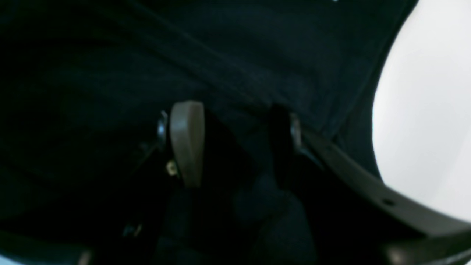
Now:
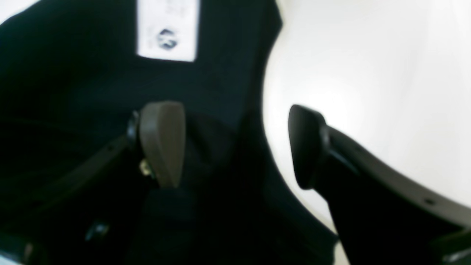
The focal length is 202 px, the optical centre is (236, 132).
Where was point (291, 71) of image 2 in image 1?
[420, 20]
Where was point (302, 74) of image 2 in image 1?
[429, 27]
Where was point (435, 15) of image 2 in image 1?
out of view
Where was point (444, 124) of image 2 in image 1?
out of view
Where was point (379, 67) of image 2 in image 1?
out of view
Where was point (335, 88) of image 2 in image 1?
[454, 52]
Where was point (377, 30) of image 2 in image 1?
out of view
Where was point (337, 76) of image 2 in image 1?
[459, 39]
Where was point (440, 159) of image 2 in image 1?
out of view
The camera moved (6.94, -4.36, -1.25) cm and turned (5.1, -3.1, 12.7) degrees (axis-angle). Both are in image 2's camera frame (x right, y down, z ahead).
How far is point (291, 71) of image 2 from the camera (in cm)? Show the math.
Same point in image 1: (420, 20)
Lens distortion: small
Corrected for the turn = (420, 20) rotated by (-5.1, 3.1, -12.7) degrees = (403, 0)
Disparity in x = 403 - 291 = 112 px
Pixels from centre = 403 - 236 = 167 px
Depth = (focal length · move right - pixels from centre · move ahead) / disparity = (202 · 6.94 - 167 · (-1.25)) / 112 = (1401.88 - (-208.75)) / 112 = 1610.63 / 112 = 14.4 cm
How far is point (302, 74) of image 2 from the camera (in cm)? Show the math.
Same point in image 1: (429, 27)
Lens distortion: small
Corrected for the turn = (429, 27) rotated by (-5.1, 3.1, -12.7) degrees = (414, 4)
Disparity in x = 414 - 302 = 112 px
Pixels from centre = 414 - 236 = 178 px
Depth = (focal length · move right - pixels from centre · move ahead) / disparity = (202 · 6.94 - 178 · (-1.25)) / 112 = (1401.88 - (-222.5)) / 112 = 1624.38 / 112 = 14.5 cm
